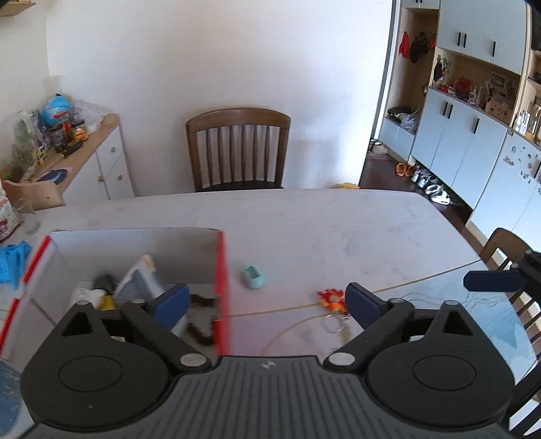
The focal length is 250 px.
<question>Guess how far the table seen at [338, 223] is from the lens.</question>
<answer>498 mm</answer>
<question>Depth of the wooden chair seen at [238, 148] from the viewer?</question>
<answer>1122 mm</answer>
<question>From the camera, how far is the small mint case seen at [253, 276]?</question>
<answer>374 mm</answer>
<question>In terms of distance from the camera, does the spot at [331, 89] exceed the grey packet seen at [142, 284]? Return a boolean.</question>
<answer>true</answer>
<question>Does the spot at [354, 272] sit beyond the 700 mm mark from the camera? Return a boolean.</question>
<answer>false</answer>
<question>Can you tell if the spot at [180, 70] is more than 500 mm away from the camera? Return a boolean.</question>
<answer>true</answer>
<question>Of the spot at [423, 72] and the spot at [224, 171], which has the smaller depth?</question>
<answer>the spot at [224, 171]</answer>
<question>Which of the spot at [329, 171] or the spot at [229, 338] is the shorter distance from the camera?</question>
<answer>the spot at [229, 338]</answer>
